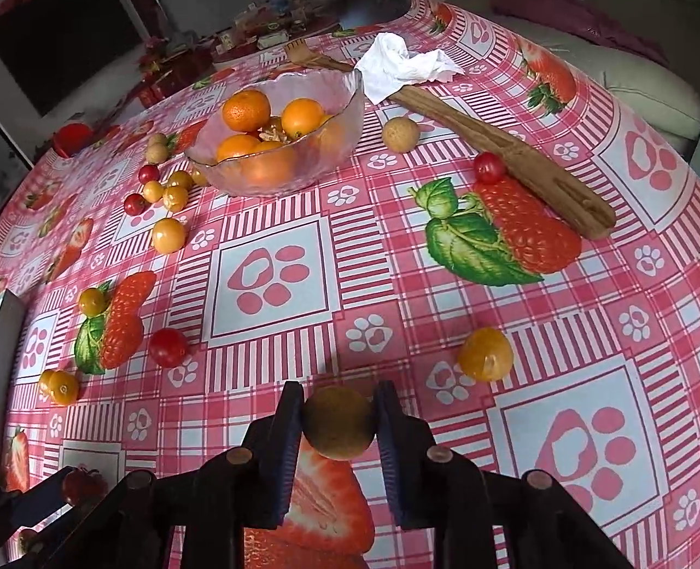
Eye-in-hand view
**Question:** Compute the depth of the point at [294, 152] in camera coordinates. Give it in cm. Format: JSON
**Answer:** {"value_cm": 17.0}

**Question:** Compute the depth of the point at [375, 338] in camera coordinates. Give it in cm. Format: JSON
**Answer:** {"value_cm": 14.3}

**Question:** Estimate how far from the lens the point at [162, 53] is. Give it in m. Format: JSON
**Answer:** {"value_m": 2.597}

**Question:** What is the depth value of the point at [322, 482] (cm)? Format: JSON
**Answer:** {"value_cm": 11.2}

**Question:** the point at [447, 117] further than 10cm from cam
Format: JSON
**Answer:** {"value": true}

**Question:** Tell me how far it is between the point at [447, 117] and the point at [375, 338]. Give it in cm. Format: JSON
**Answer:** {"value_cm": 17.4}

